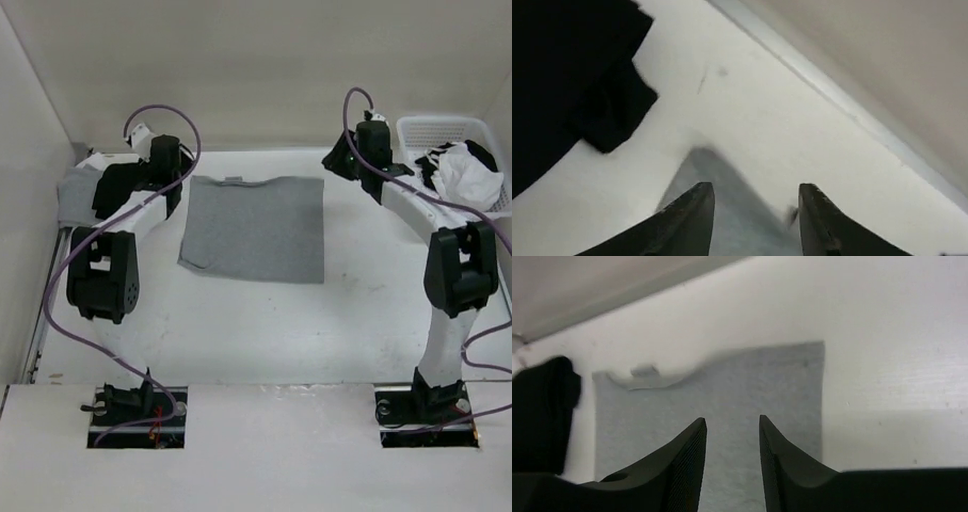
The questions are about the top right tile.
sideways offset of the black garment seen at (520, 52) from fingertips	Left by 128 mm
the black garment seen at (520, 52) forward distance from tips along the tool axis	92 mm
